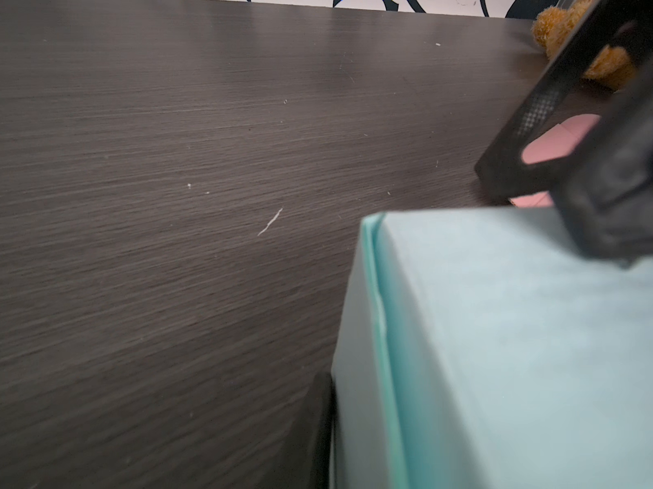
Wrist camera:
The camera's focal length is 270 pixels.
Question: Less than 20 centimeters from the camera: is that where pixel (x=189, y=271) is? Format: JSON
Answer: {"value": true}

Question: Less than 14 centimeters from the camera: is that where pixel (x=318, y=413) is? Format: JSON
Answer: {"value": true}

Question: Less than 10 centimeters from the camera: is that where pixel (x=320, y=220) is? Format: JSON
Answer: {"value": false}

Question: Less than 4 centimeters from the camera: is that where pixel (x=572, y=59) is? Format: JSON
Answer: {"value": false}

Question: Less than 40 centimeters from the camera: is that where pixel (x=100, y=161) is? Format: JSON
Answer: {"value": true}

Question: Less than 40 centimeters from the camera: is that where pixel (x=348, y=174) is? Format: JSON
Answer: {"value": true}

